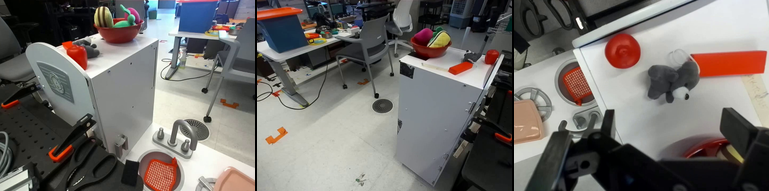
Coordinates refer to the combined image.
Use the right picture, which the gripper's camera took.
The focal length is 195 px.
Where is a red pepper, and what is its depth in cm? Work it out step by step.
Position in the image: (622, 51)
Edge pixels: (608, 62), (637, 41)
Size in the image = √((637 - 608)² + (62 - 41)²) = 36 px
Physical size ≈ 3.8 cm
Distance from the camera = focal length · physical size / size in the image = 195 · 3.8 / 36 = 20.6 cm
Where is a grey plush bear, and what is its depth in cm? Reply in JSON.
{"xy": [663, 80], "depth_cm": 23.6}
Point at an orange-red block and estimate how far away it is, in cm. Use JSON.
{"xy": [729, 63], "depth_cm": 24.8}
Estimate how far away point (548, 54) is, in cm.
101.5
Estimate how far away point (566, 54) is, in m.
0.617
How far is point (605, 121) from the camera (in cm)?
13.3
